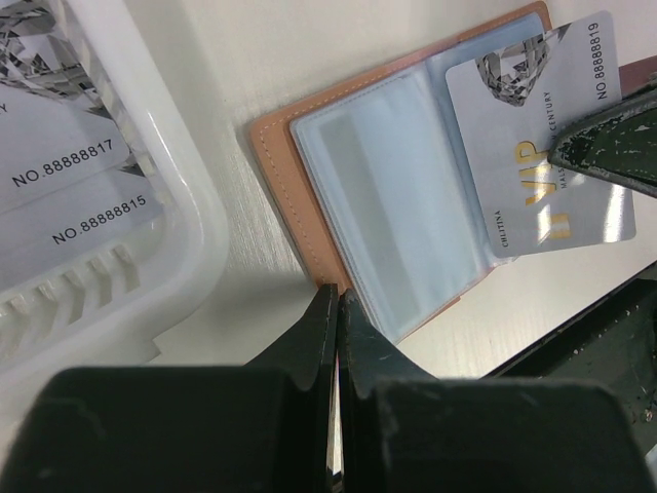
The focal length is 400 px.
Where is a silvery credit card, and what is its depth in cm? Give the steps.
Location: (516, 95)
Edge pixels: (528, 39), (558, 249)
Apparent size = sqrt((558 - 528)^2 + (249 - 39)^2) = 212 px
True size: about 8.4 cm
Depth = focal length * true size / apparent size = 400 * 8.4 / 212 = 15.8 cm
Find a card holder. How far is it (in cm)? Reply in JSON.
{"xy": [368, 175], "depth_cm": 14.6}
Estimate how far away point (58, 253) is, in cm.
10.5
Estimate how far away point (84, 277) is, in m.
0.111
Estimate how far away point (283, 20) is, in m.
0.132
